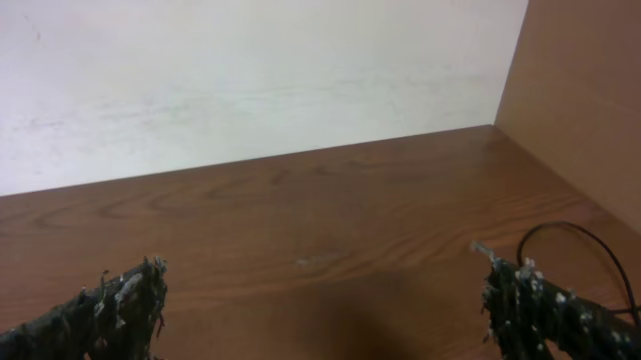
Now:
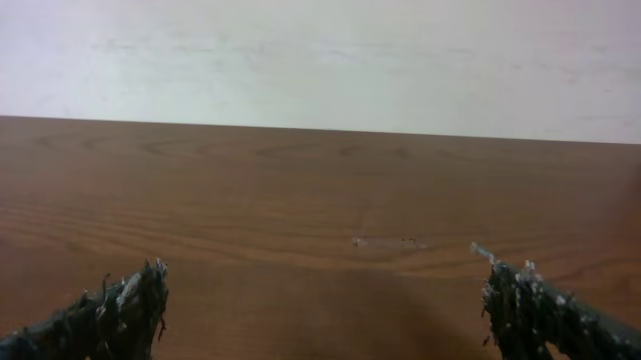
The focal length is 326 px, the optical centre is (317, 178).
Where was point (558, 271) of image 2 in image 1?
[430, 251]
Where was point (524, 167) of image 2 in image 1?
[410, 166]
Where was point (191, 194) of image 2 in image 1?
[162, 252]
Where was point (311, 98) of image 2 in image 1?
[238, 137]
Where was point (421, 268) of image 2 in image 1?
[346, 272]
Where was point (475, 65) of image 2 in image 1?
[363, 91]
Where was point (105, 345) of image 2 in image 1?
on the gripper
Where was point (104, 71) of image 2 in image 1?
[32, 148]
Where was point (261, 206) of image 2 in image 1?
[223, 250]
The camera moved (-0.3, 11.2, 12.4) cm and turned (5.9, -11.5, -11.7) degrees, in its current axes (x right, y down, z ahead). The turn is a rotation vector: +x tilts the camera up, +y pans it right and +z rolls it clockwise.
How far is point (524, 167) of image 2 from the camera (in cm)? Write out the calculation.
Match in image 1: (410, 166)
Lens distortion: small
Without the rotation = (410, 166) rotated by (-5.9, 11.5, 11.7) degrees = (483, 228)
Disparity in y = 228 - 167 = 61 px
Pixels from centre = 228 - 178 = 50 px
Depth = (focal length × move down - pixels from centre × move ahead) / disparity = (326 × 11.2 - 50 × 12.4) / 61 = (3651.2 - 620) / 61 = 3031.2 / 61 = 49.7 cm
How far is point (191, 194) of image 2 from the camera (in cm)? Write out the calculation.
Match in image 1: (162, 252)
Lens distortion: small
Without the rotation = (162, 252) rotated by (-5.9, 11.5, 11.7) degrees = (219, 256)
Disparity in y = 256 - 194 = 62 px
Pixels from centre = 256 - 178 = 78 px
Depth = (focal length × move down - pixels from centre × move ahead) / disparity = (326 × 11.2 - 78 × 12.4) / 62 = (3651.2 - 967.2) / 62 = 2684 / 62 = 43.3 cm
